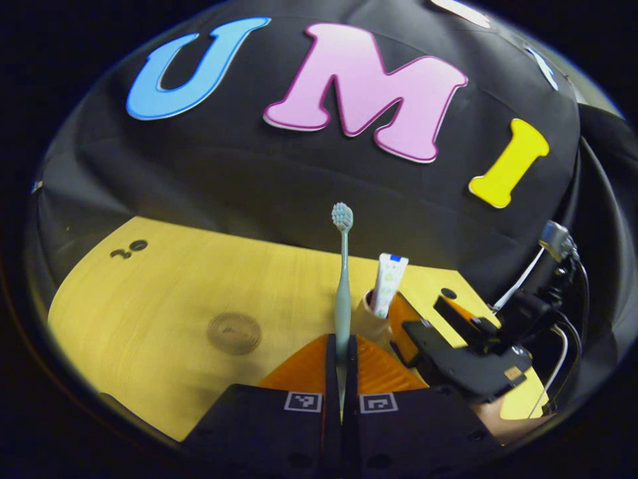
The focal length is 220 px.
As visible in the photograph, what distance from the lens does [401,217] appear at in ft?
1.62

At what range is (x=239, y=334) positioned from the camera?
0.29m

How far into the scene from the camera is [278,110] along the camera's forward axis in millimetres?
318

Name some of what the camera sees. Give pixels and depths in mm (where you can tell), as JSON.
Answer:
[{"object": "yellow wooden table", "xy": [152, 293]}, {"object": "beige cup", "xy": [373, 326]}, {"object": "white toothpaste tube", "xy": [389, 285]}, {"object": "pale blue toothbrush", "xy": [342, 293], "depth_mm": 139}, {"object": "round brown coaster", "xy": [234, 332], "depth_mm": 289}]

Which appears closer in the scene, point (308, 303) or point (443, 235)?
point (308, 303)

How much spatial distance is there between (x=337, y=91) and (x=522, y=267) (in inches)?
37.68

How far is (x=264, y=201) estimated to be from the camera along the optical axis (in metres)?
0.46

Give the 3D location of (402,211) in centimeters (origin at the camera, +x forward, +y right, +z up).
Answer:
(48.3, 20.1, 7.7)

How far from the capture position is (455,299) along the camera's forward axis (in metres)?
0.50

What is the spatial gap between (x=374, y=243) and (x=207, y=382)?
0.51m

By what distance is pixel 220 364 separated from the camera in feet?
0.75

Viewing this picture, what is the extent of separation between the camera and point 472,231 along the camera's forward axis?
20.20 inches

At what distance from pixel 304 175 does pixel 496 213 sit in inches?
21.88

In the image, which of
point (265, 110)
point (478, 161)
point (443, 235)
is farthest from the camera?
point (443, 235)

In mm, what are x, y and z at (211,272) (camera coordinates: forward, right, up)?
(403, -227, -76)

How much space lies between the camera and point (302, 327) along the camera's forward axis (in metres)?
0.33

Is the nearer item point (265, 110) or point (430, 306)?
point (265, 110)

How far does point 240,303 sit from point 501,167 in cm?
71.6
